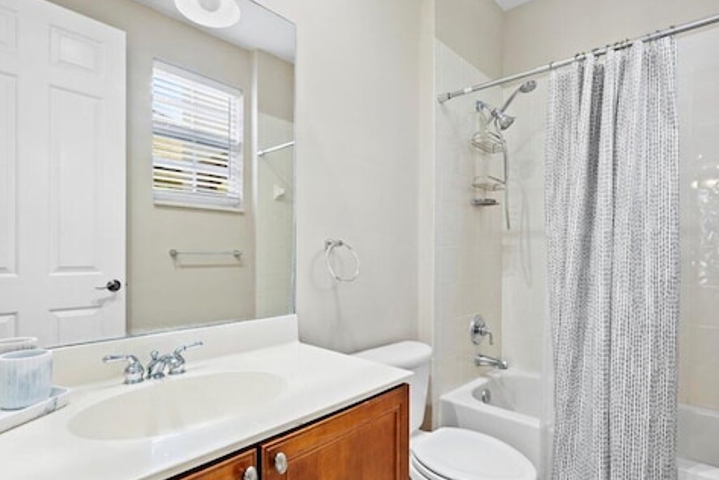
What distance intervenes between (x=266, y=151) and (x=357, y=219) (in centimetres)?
47

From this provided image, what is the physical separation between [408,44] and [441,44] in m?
0.18

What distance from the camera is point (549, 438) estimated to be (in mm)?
1621

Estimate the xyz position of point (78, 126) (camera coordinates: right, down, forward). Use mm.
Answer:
(-664, -270, 1028)

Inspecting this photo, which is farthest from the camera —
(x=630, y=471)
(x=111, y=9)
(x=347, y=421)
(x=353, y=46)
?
(x=353, y=46)

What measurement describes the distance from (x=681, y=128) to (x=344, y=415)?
207 cm

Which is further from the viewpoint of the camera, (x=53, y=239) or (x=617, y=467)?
(x=617, y=467)

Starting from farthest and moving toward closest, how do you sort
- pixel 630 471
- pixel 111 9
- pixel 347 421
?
1. pixel 630 471
2. pixel 111 9
3. pixel 347 421

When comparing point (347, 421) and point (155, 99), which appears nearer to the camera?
point (347, 421)

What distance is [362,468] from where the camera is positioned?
938mm

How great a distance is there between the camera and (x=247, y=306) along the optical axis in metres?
1.34

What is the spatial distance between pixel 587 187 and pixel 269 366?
1330 millimetres

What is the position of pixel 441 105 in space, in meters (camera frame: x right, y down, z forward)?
(0.42, -0.67, 1.97)

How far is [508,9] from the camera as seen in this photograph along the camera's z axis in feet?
8.12

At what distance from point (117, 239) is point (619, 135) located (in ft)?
5.49

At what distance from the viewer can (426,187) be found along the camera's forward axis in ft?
6.48

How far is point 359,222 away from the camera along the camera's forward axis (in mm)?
1697

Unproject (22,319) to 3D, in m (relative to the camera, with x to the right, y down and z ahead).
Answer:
(-0.74, 0.18, 0.95)

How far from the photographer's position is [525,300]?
2283 millimetres

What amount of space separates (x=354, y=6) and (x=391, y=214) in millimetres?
886

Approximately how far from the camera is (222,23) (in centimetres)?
126

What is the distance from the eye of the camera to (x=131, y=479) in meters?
0.60

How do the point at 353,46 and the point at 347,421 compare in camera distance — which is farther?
the point at 353,46
